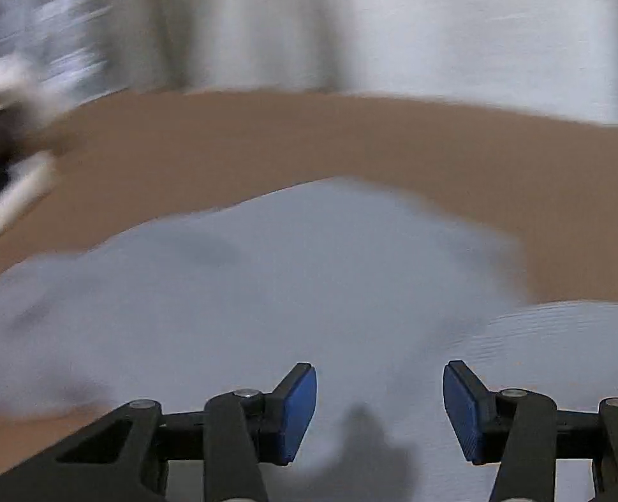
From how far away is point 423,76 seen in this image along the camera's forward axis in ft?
2.48

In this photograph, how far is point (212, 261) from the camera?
386mm

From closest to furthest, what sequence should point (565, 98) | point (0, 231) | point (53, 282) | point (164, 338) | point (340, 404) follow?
point (340, 404), point (164, 338), point (53, 282), point (0, 231), point (565, 98)

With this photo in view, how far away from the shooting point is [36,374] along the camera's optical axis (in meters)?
0.32

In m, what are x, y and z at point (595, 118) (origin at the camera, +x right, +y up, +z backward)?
(0.488, 0.237, -0.685)

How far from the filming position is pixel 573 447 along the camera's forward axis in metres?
0.08

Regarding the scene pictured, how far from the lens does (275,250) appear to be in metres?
0.38

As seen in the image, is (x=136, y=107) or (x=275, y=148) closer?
(x=275, y=148)

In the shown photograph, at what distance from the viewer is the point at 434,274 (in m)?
0.33

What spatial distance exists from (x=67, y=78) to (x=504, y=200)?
1135 mm

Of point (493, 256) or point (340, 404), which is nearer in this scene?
point (340, 404)

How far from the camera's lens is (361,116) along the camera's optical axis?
595mm

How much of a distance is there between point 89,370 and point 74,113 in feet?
2.56

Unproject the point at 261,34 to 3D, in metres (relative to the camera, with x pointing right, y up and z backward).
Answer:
(-0.108, 0.443, -0.896)

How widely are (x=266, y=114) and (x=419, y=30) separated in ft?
1.01

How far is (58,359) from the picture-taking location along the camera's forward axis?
0.33 metres

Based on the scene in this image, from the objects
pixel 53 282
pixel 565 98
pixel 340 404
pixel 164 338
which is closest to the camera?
pixel 340 404

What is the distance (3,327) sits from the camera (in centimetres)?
37.4

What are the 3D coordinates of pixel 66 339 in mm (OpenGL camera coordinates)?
(-199, -68, -343)

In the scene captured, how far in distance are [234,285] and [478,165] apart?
0.28 m

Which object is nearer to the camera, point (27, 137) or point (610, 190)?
point (610, 190)

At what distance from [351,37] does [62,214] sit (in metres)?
0.54

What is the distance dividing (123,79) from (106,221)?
2.790 feet
